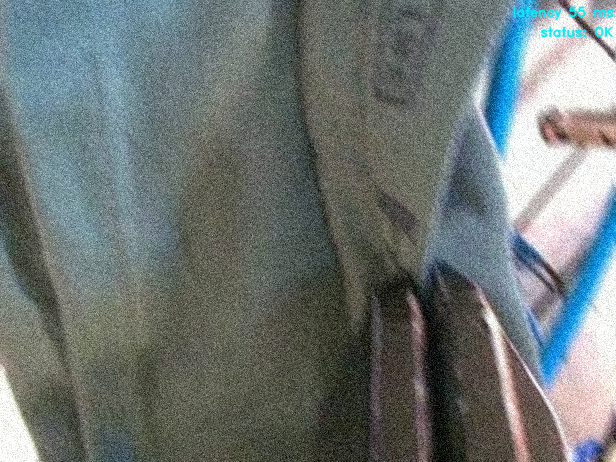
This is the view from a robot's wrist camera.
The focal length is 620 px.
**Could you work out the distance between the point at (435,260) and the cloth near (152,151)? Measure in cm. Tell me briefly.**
approx 5.6 centimetres

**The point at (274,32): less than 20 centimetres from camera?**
yes

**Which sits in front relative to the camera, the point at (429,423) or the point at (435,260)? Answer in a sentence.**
Pretty sure it's the point at (429,423).

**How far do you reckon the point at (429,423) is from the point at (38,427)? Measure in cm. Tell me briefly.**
Around 9.7 centimetres, point to point.

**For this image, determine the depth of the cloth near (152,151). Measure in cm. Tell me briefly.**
Looks like 11.7 centimetres.

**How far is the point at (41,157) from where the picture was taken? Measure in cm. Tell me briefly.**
11.5 centimetres.

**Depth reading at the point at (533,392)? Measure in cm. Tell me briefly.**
Somewhere near 7.4 centimetres.

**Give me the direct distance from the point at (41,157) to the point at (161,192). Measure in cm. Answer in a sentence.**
That's roughly 2.1 centimetres.

